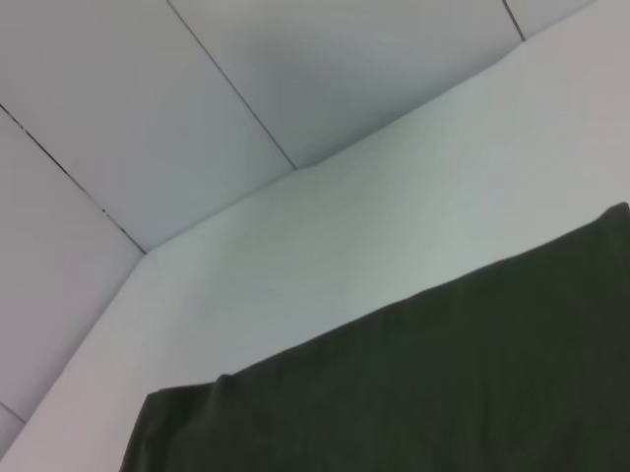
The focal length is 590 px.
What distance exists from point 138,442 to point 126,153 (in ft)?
1.947

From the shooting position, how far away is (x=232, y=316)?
2.411 ft

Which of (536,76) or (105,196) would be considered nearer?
(536,76)

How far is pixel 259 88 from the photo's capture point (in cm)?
93.0

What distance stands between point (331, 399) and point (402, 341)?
0.075m

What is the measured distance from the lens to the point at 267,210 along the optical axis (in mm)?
952

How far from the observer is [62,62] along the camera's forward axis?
97.8 cm

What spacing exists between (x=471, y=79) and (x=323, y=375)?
1.703ft

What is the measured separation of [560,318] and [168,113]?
2.500ft

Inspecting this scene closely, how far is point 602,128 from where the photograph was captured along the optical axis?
55.4 cm

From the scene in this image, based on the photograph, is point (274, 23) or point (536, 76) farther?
point (274, 23)

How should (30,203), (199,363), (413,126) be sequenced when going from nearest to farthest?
(199,363), (413,126), (30,203)

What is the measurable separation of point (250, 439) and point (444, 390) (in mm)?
188

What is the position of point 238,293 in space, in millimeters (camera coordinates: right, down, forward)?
(-107, 71, 777)

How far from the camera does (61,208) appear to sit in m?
1.088

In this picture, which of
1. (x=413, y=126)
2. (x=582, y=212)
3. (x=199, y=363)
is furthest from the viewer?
(x=413, y=126)

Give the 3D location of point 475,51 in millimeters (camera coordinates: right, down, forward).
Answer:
(214, -259, 830)

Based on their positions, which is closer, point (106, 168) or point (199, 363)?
point (199, 363)

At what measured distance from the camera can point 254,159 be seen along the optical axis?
101.0cm

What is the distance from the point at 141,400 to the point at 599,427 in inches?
21.07

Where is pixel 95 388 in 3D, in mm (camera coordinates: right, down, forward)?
(-309, 206, 827)

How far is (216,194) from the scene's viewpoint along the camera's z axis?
3.515 feet

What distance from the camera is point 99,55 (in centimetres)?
95.7
